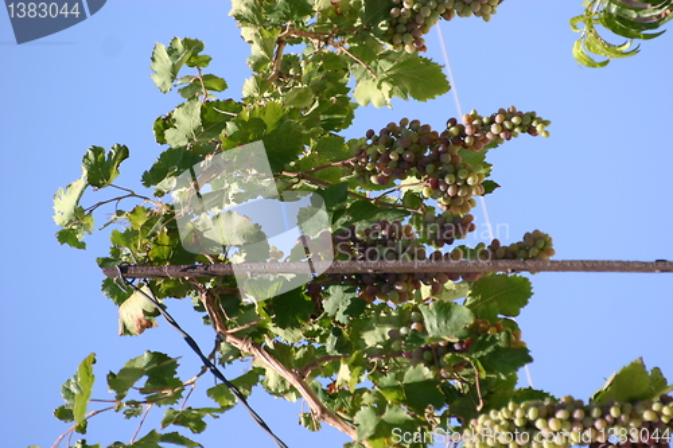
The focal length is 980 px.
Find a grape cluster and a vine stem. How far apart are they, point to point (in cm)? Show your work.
Grape cluster: at (440, 154), depth ≈ 104.4 cm
Vine stem: at (272, 365), depth ≈ 103.2 cm
Gap in the image plane ≈ 28.7 cm
Depth gap = 104.4 − 103.2 = 1.2 cm
Total distance = √(gap in the image plane² + depth gap²) = √(28.7² + 1.2²) = 28.7 cm
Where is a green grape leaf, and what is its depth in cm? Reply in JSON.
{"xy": [399, 80], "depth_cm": 125.4}
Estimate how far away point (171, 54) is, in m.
1.28
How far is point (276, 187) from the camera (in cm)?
113.0
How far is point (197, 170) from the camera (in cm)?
112.3
